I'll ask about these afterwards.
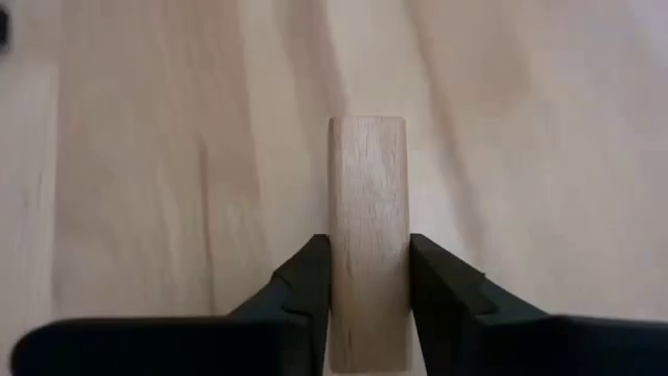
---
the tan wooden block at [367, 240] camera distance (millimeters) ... 95
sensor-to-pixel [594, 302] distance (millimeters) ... 136
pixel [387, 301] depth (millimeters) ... 91
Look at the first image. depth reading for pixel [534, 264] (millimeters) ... 139
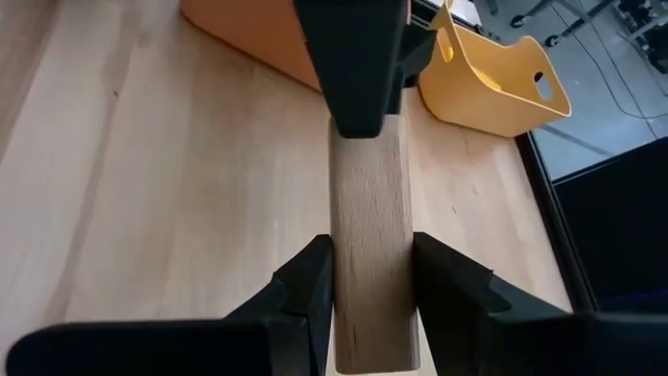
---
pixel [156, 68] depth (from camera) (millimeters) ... 257
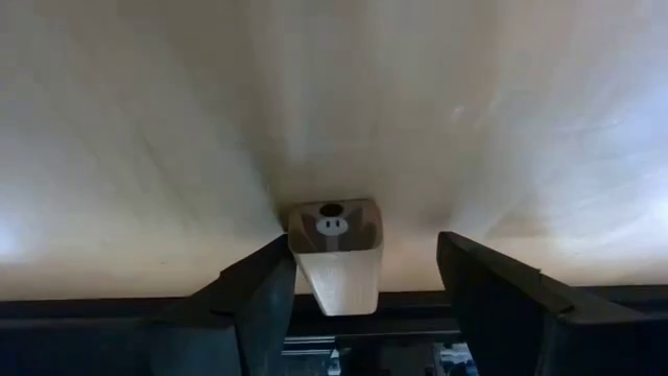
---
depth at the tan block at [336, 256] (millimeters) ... 93
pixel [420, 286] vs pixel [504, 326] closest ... pixel [504, 326]
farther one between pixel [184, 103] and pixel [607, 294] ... pixel [607, 294]
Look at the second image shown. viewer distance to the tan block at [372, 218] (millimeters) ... 97
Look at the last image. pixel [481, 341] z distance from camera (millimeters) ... 79
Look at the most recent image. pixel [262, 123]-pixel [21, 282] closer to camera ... pixel [262, 123]
